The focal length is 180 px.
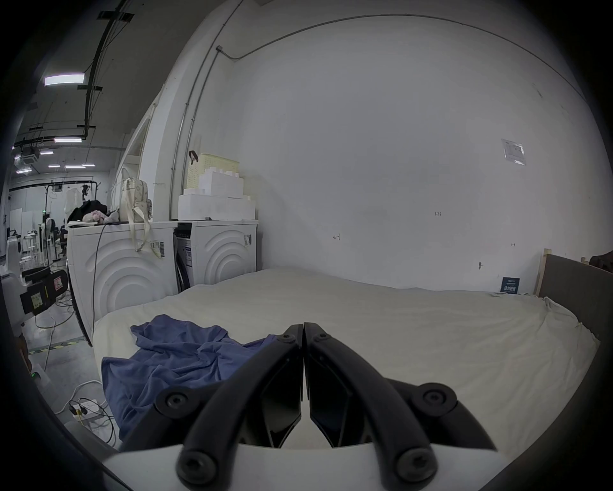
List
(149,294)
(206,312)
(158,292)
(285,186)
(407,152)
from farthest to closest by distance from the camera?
(285,186) > (407,152) > (158,292) > (149,294) > (206,312)

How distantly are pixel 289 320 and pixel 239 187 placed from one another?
3.345 ft

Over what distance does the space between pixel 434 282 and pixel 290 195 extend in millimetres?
1171

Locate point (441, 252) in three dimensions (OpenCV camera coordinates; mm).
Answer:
(816, 36, 910)

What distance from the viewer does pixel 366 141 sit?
40.99 inches

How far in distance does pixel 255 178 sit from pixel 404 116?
1.272 m

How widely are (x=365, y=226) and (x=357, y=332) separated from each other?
0.737 m

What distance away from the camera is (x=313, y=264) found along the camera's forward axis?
4.285 feet

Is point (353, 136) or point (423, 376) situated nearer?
point (423, 376)

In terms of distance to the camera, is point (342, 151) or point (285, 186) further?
point (285, 186)

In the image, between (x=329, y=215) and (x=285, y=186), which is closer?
(x=329, y=215)

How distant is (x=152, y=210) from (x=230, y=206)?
900 mm

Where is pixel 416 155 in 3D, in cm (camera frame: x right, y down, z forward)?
(68.3, -56.3, 91.3)

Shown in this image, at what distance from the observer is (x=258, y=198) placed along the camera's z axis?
4.868 ft

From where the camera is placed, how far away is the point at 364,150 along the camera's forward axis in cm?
105.5

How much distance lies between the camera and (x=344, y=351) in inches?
2.83

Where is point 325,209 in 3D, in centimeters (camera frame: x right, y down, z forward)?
(13.0, -24.8, 122.5)

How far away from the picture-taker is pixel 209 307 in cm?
61.7

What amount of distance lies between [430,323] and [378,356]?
0.303 meters

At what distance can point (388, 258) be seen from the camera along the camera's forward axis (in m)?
1.063

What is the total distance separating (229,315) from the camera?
59.0 centimetres

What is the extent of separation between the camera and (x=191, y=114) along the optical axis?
1356mm

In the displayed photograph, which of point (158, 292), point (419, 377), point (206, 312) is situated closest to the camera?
point (419, 377)
